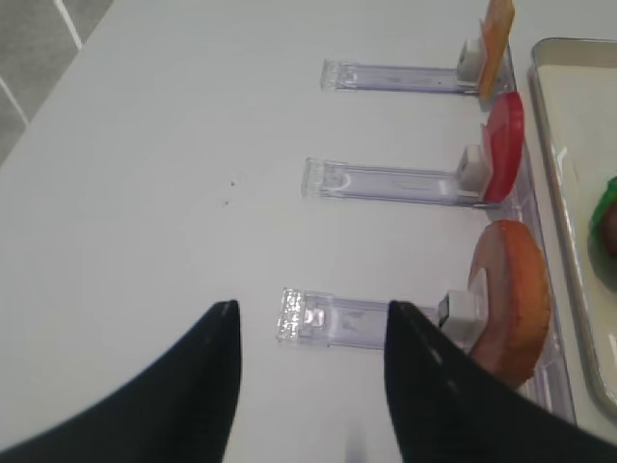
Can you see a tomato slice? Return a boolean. true
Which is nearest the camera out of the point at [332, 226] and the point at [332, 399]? point at [332, 399]
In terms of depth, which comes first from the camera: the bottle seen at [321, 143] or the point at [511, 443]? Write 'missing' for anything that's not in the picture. missing
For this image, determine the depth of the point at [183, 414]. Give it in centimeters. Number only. 7.2
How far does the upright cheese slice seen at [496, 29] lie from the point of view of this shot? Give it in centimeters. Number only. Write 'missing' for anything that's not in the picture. 40.6
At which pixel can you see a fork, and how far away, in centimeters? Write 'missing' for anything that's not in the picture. missing
